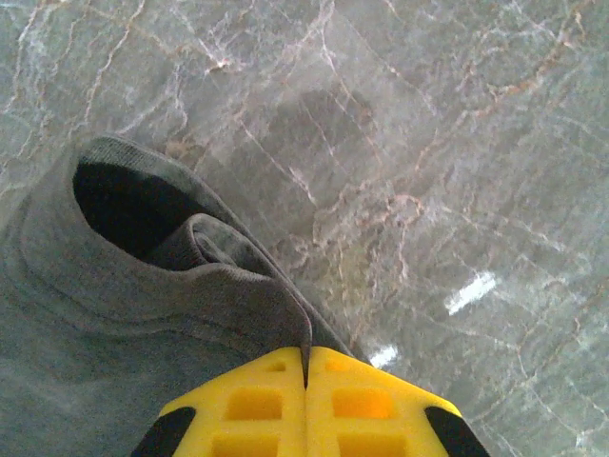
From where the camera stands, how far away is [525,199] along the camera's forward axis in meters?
0.108

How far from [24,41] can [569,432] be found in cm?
20.8

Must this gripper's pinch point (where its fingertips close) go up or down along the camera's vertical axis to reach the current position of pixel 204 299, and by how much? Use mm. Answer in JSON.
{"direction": "up", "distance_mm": 17}

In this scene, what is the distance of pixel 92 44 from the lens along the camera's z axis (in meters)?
0.101

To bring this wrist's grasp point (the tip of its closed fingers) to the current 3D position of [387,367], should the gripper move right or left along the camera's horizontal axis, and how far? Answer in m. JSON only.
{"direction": "right", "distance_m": 0.026}

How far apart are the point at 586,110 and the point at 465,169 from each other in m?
0.036

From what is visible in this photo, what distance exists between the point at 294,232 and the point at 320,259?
1.1 centimetres

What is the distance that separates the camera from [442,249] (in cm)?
11.2

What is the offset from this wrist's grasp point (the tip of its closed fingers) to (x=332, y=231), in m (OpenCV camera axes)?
(0.007, -0.033, 0.018)

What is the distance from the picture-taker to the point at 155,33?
0.100 meters

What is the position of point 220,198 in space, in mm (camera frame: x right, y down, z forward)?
(-26, -8, 110)

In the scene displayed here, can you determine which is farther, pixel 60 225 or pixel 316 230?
pixel 316 230

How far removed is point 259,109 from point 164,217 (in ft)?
0.131

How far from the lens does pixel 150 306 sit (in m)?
0.092

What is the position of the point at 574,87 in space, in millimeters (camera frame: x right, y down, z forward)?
(73, -38, 100)

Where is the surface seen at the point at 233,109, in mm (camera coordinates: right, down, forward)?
(-21, -32, 104)

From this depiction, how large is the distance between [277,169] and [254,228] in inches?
0.74

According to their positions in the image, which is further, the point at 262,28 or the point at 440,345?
the point at 440,345

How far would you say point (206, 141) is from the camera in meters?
0.106

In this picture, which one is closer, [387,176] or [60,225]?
[60,225]

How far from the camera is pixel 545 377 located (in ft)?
0.399

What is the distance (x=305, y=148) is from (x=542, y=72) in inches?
2.65

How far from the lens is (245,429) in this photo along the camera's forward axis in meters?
0.058

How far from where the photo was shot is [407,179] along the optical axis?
10.7cm

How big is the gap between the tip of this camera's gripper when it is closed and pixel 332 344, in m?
0.023
